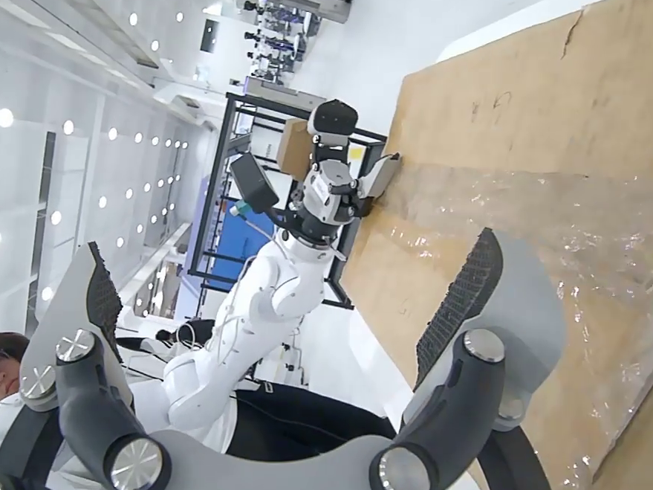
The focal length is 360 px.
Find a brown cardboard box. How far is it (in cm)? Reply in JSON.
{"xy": [295, 149], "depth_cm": 149.3}
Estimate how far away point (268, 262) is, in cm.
49.1
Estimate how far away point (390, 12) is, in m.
2.94
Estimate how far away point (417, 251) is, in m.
0.28
